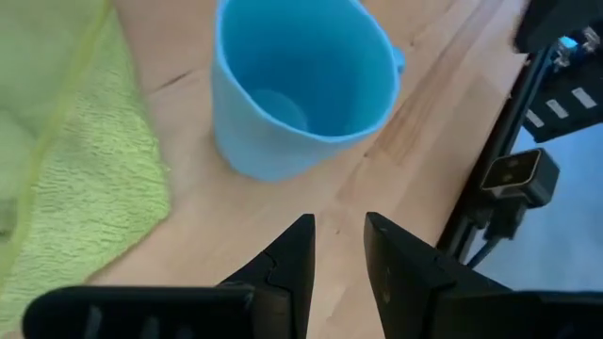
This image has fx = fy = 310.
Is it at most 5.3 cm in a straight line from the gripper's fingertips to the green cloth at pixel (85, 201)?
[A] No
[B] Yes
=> A
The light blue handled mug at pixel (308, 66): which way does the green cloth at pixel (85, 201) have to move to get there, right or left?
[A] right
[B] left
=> A
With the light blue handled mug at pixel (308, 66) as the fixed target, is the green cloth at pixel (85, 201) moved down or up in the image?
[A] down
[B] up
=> B
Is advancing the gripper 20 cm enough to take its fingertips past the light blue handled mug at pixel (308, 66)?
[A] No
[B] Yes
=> B
